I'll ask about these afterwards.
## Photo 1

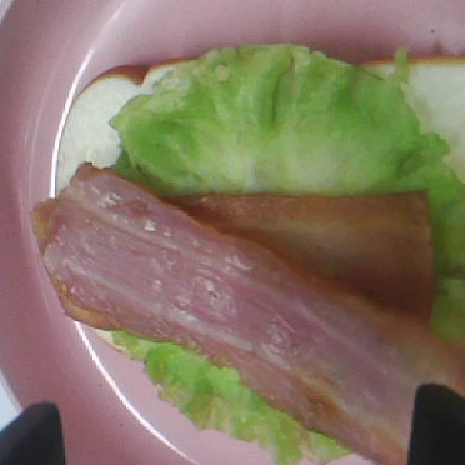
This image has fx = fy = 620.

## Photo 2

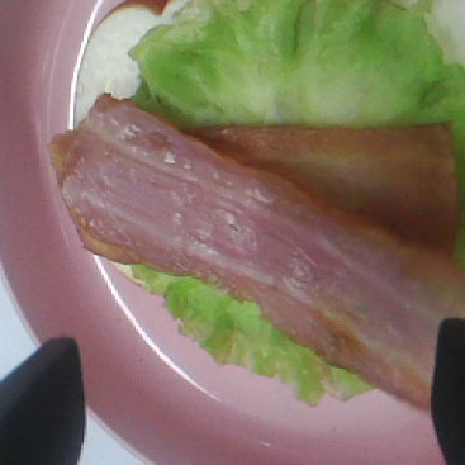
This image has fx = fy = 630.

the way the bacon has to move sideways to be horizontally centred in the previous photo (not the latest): right.
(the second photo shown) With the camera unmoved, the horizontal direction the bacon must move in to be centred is right.
